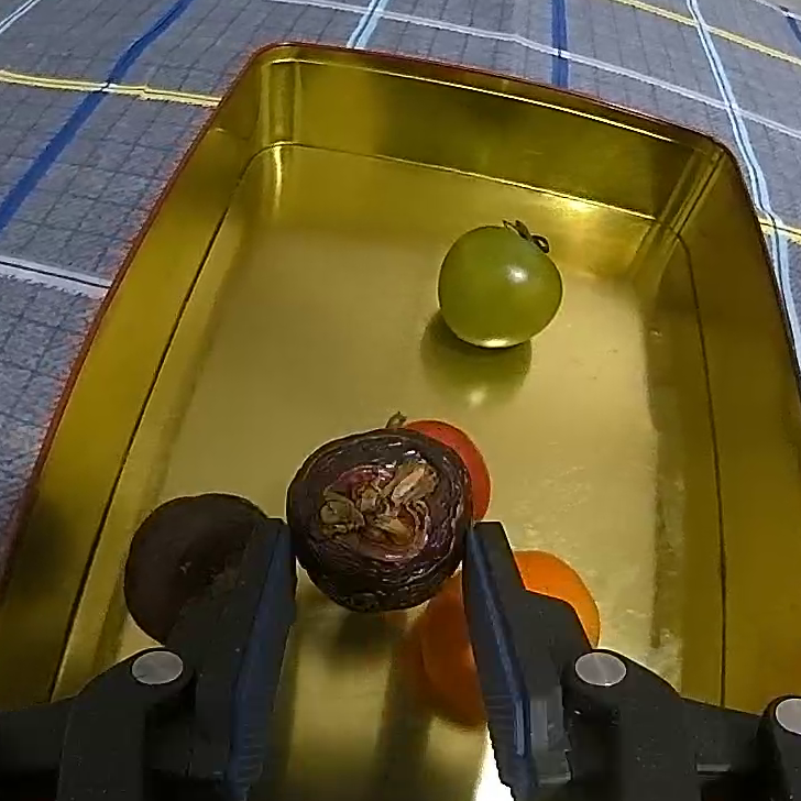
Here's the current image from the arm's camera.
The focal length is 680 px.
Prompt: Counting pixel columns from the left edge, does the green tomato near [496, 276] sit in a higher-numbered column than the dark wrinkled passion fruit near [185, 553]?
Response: yes

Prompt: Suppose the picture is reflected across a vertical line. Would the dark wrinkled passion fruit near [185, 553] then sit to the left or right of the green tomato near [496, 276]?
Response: right

